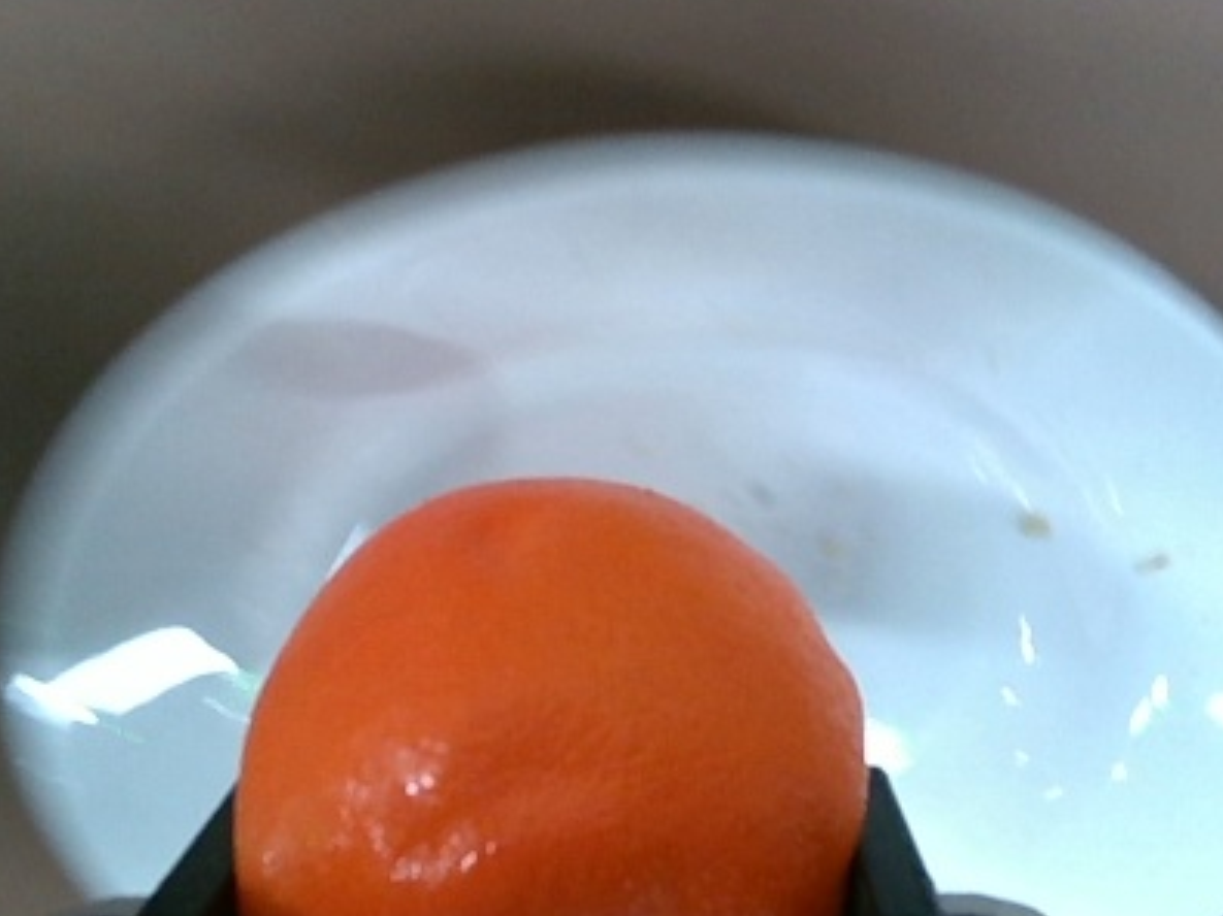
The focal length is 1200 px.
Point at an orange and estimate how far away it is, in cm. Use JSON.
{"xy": [555, 784], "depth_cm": 11.4}
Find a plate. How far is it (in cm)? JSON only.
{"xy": [1051, 505], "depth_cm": 21.9}
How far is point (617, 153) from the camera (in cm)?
18.8
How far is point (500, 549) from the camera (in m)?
0.13
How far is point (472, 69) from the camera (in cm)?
18.0
